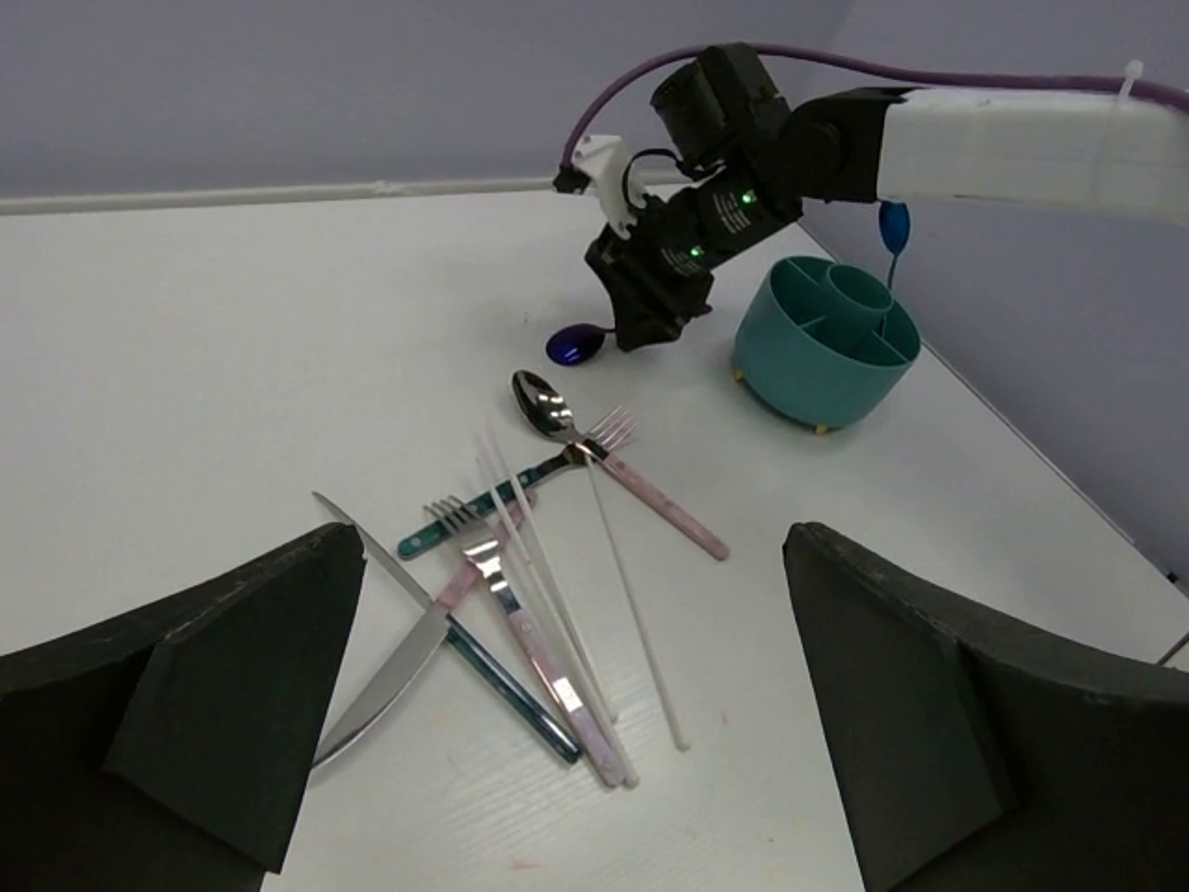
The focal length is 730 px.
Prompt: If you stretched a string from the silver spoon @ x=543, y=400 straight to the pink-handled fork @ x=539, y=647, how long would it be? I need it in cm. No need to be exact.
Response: 19 centimeters.

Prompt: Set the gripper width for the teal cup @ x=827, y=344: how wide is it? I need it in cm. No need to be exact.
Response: 14 centimeters.

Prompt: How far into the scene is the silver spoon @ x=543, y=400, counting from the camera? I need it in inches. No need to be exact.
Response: 22 inches.

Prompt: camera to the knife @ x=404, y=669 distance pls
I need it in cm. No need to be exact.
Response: 40 centimeters.

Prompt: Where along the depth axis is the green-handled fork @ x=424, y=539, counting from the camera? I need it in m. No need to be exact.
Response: 0.46 meters.

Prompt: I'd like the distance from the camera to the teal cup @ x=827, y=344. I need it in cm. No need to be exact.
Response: 64 centimeters.

